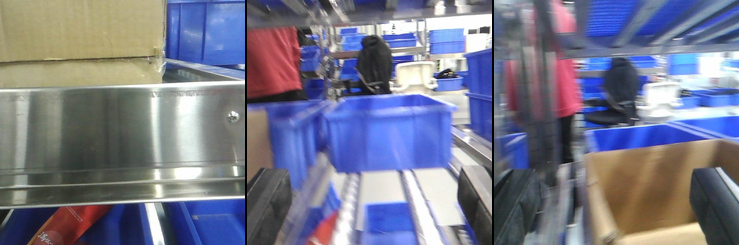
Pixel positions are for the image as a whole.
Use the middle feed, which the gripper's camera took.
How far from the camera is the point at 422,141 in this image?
0.669m

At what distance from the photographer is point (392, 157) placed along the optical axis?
0.680 meters

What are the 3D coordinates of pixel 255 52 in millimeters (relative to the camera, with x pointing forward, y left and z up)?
(1324, 600, 368)

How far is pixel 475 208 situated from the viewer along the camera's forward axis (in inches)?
3.95

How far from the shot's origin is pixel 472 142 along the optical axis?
847 millimetres

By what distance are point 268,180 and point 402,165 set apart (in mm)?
604

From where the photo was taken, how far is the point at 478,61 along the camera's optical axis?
915 mm

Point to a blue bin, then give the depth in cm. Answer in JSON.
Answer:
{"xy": [389, 132], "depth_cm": 66.2}

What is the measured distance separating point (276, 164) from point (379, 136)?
0.261m

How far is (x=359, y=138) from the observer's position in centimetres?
66.7

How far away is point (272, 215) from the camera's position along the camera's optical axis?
0.097 metres

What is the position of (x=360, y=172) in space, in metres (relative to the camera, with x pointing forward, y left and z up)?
(0.691, 0.023, -0.135)

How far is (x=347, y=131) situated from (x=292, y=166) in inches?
6.39

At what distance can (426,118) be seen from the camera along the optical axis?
2.132 ft

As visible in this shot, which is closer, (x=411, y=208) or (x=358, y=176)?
(x=411, y=208)

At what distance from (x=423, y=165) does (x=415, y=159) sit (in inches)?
1.20

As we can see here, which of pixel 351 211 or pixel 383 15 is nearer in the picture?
pixel 351 211

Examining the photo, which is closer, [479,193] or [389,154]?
[479,193]
